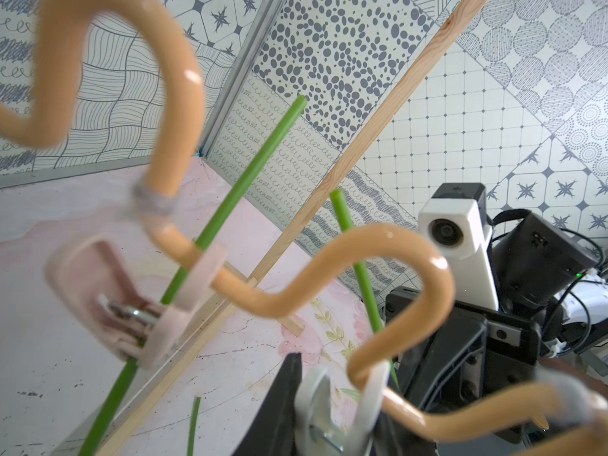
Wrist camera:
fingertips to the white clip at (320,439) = 35 mm.
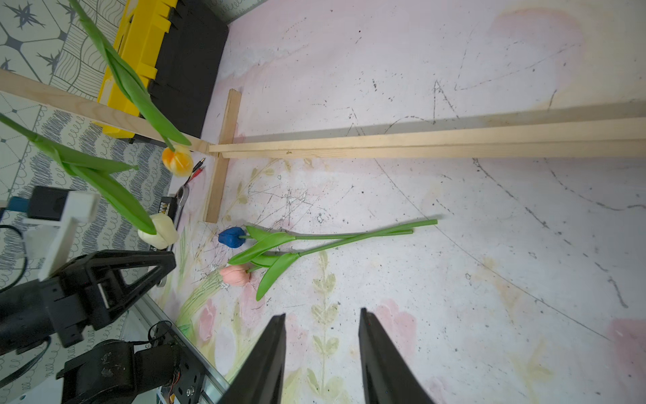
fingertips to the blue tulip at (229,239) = 320 mm.
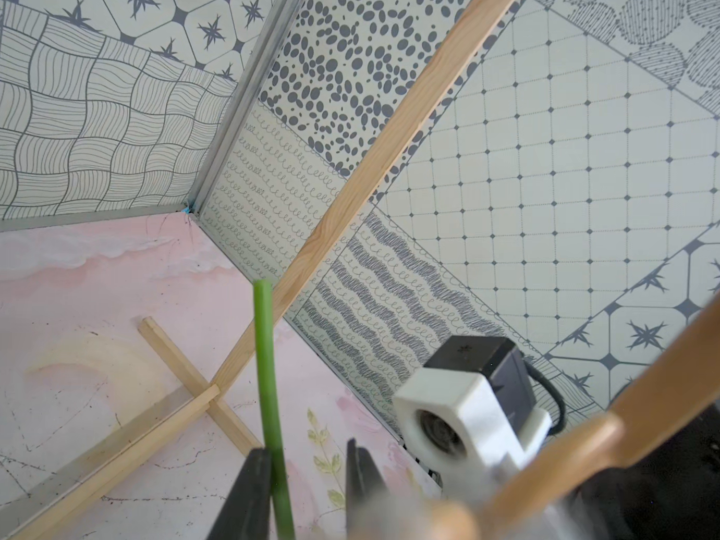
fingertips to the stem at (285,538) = 26 mm.
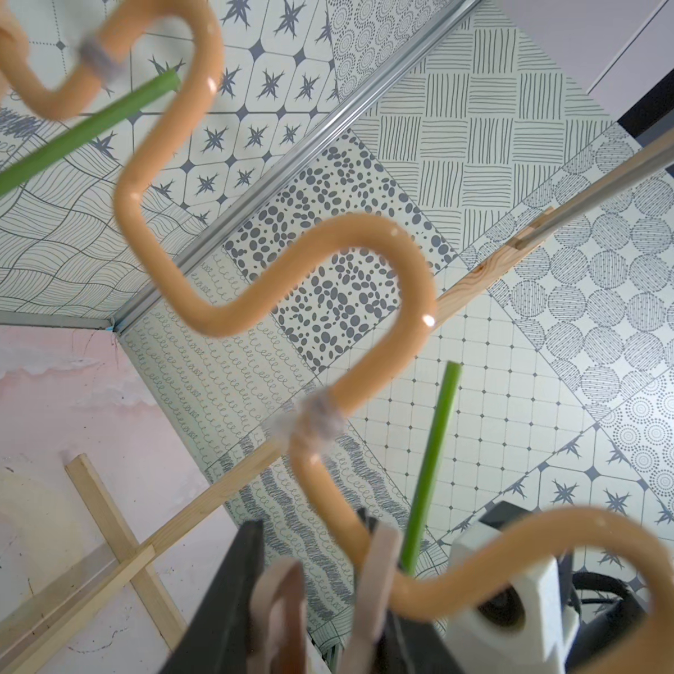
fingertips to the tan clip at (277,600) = 27 mm.
